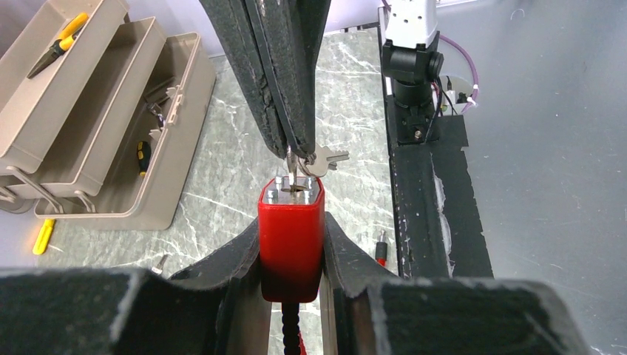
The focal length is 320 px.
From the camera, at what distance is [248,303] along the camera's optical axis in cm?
8.1

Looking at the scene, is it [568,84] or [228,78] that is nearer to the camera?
[568,84]

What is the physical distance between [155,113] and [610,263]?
2.585 ft

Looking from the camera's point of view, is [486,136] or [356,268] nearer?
[356,268]

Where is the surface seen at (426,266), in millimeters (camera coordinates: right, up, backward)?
(161, -123, -451)

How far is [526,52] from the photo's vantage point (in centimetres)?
58.1

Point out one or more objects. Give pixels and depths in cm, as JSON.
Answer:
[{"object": "silver key", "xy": [296, 168], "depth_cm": 9.8}, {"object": "black rail", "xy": [432, 214], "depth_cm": 48.2}]

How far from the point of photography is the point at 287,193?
0.092 metres

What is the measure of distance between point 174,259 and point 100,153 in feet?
0.694

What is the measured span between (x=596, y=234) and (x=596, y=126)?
0.181 meters

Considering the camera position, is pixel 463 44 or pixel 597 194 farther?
pixel 463 44

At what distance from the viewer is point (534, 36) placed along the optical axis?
0.595 meters

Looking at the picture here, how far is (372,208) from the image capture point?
514 mm

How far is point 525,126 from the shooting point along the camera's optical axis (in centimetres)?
51.2

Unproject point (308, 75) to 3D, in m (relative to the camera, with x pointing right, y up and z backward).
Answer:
(-0.001, 0.029, -0.089)

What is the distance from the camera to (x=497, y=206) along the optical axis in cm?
46.4

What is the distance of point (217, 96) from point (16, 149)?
1.285 feet

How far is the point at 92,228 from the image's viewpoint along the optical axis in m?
0.609
